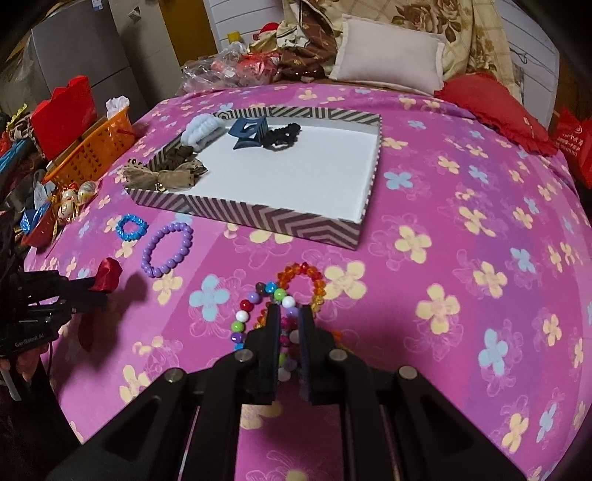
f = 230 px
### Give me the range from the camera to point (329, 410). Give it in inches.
Approximately 4.8 inches.

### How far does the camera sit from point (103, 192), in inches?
Approximately 14.4 inches.

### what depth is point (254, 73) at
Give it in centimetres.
Depth: 64.9 centimetres.

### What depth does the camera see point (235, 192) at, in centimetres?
About 26.0 centimetres from the camera.

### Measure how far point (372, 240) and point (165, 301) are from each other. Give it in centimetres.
About 20.1 centimetres.

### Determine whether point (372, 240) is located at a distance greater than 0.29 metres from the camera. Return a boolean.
False

